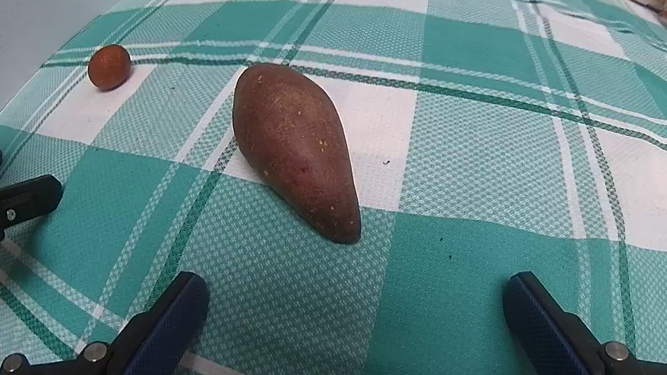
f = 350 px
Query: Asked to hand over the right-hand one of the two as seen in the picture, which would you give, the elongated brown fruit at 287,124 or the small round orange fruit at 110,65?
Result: the elongated brown fruit
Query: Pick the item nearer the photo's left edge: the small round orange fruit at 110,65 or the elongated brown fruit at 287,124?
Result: the small round orange fruit
